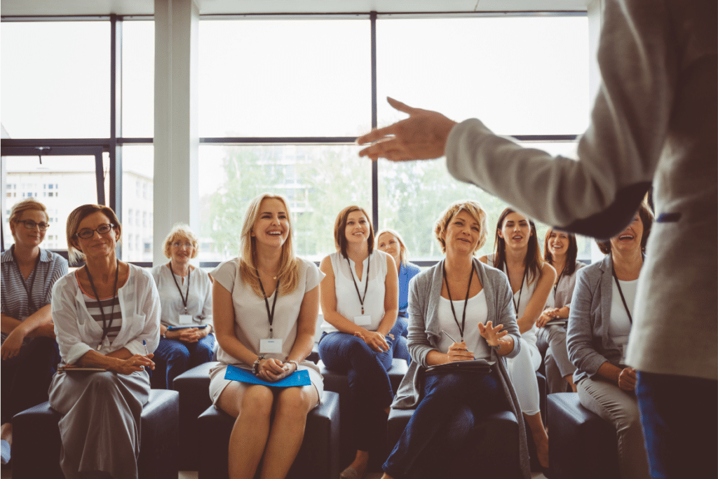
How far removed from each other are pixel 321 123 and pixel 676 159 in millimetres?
5384

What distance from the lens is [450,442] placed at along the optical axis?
2105mm

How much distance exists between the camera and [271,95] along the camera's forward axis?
18.8 ft

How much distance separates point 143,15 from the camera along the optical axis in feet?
18.7

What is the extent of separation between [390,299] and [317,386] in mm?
1349

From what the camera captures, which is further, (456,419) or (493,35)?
(493,35)

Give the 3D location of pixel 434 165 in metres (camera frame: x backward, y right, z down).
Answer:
(-5.82, 0.95, -0.93)

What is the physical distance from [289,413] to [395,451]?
0.53 m

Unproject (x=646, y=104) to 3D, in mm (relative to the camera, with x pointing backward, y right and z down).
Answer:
(-527, 329, -155)

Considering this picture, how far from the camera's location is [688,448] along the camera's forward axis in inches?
22.5

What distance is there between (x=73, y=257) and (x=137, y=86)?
377cm

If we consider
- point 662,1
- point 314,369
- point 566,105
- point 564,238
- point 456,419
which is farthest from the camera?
point 566,105

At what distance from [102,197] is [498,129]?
4969mm

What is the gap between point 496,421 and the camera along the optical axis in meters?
2.18

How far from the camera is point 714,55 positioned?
0.53 meters

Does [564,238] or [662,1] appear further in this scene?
[564,238]

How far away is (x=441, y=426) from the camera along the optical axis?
2.15 m

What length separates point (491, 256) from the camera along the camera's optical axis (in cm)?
354

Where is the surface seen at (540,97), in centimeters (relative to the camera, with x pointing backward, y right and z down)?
(-569, 225, -176)

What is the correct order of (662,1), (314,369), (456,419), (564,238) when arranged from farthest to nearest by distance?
(564,238), (314,369), (456,419), (662,1)

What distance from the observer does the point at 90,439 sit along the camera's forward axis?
2.16 metres

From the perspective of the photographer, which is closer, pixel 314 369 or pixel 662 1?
pixel 662 1

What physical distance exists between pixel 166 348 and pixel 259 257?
1.28 metres
